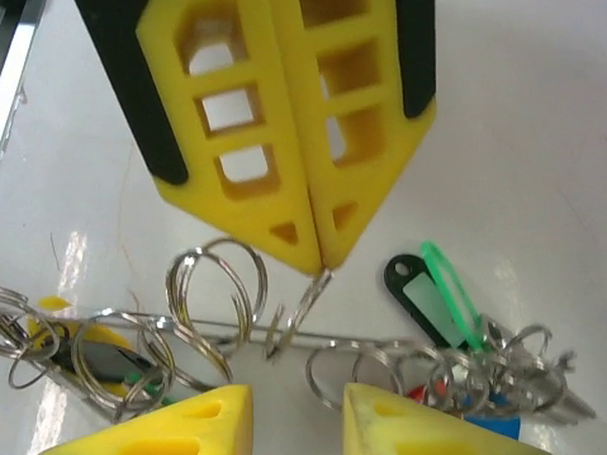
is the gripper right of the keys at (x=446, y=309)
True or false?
False
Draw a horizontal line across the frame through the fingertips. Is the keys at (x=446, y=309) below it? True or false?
False
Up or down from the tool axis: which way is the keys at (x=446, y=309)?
down
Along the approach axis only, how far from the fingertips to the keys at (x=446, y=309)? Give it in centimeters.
9.1
